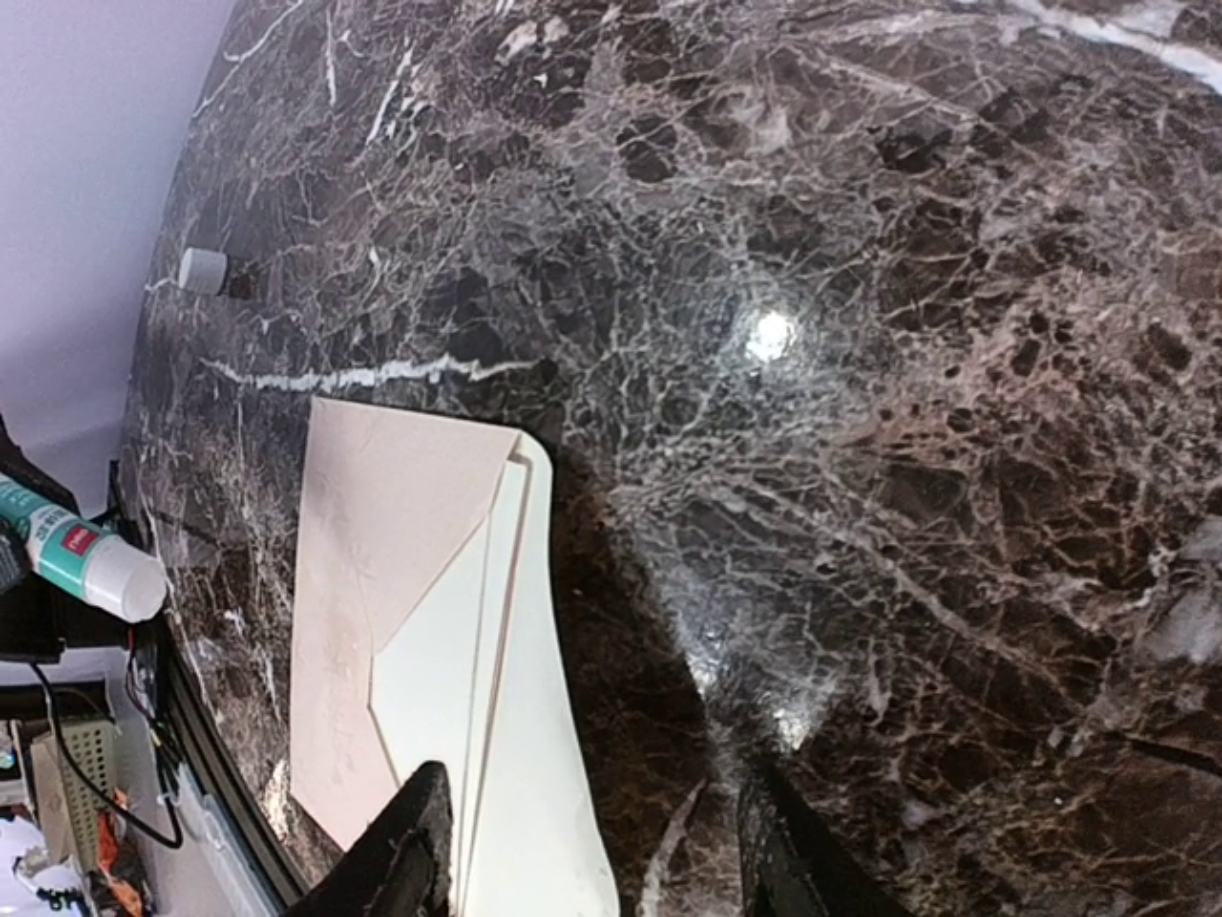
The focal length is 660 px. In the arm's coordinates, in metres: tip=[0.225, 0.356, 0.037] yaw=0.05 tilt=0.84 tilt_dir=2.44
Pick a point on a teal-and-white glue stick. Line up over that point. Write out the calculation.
Teal-and-white glue stick: pixel (79, 554)
Spot straight below the gripper: (689, 746)
Gap right in the image ~ -0.149 m
Gap up in the image ~ 0.029 m
Image right, in the arm's axes = (cos(yaw), sin(yaw)) = (cos(0.05), sin(0.05)) = (0.999, 0.050)
Image up, in the arm's axes = (-sin(yaw), cos(yaw)) = (-0.050, 0.999)
Move = gap right * image right + gap up * image up = -0.149 * (0.999, 0.050) + 0.029 * (-0.050, 0.999) = (-0.150, 0.022) m
New position = tip + move = (0.225, 0.356) + (-0.150, 0.022) = (0.075, 0.378) m
Length of the move = sqrt((-0.150)**2 + 0.022**2) = 0.152 m
Lined up already (within 0.02 m)? 0.152 >= 0.02, so no
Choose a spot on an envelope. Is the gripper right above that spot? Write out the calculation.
Envelope: pixel (426, 650)
Spot straight below the gripper: (689, 746)
Gap right in the image ~ -0.080 m
Gap up in the image ~ 0.008 m
Image right, in the arm's axes = (cos(yaw), sin(yaw)) = (cos(0.05), sin(0.05)) = (0.999, 0.050)
Image up, in the arm's axes = (-sin(yaw), cos(yaw)) = (-0.050, 0.999)
Move = gap right * image right + gap up * image up = -0.080 * (0.999, 0.050) + 0.008 * (-0.050, 0.999) = (-0.080, 0.004) m
New position = tip + move = (0.225, 0.356) + (-0.080, 0.004) = (0.145, 0.360) m
Length of the move = sqrt((-0.080)**2 + 0.004**2) = 0.080 m
Lined up (within 0.02 m)? 0.080 >= 0.02, so no
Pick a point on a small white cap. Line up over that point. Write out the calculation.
Small white cap: pixel (201, 268)
Spot straight below the gripper: (689, 746)
Gap right in the image ~ -0.284 m
Gap up in the image ~ 0.173 m
Image right, in the arm's axes = (cos(yaw), sin(yaw)) = (cos(0.05), sin(0.05)) = (0.999, 0.050)
Image up, in the arm's axes = (-sin(yaw), cos(yaw)) = (-0.050, 0.999)
Move = gap right * image right + gap up * image up = -0.284 * (0.999, 0.050) + 0.173 * (-0.050, 0.999) = (-0.292, 0.159) m
New position = tip + move = (0.225, 0.356) + (-0.292, 0.159) = (-0.067, 0.515) m
Length of the move = sqrt((-0.292)**2 + 0.159**2) = 0.332 m
Lined up already (within 0.02 m)? 0.332 >= 0.02, so no
